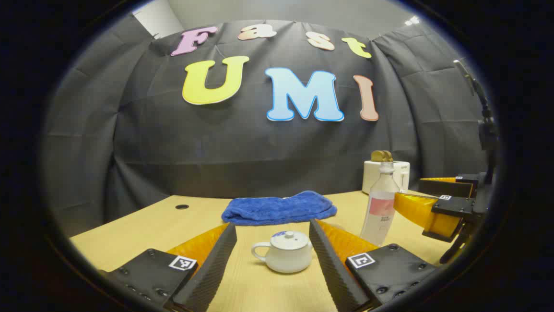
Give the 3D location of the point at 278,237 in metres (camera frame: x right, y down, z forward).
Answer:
(0.004, 0.159, 0.230)

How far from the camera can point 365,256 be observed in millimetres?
59

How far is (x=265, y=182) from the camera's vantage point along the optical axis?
2.244 feet

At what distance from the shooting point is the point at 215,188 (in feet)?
2.170

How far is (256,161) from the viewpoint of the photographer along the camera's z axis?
0.679m

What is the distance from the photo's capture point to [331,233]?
4.22 inches

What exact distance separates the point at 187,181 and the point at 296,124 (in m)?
0.610

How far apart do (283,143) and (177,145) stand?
1.680 feet

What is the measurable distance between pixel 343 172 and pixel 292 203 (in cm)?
35.9

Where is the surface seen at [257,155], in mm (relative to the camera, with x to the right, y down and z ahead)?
(-88, -4, 679)

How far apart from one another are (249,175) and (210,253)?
60.6 cm

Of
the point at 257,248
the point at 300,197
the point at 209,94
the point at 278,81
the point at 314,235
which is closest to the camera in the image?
the point at 314,235

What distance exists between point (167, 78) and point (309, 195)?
1.042 metres

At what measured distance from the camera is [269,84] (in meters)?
0.692

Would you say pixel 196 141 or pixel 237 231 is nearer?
pixel 237 231

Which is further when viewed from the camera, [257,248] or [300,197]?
[300,197]

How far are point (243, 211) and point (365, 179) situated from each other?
0.557m

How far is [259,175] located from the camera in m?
0.681

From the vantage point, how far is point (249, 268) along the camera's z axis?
0.214 metres

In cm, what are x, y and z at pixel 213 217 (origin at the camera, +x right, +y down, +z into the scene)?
(-21.3, 23.7, 44.8)

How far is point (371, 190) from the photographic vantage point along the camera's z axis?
0.809 ft

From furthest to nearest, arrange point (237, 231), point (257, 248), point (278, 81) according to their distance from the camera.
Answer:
point (278, 81) → point (237, 231) → point (257, 248)
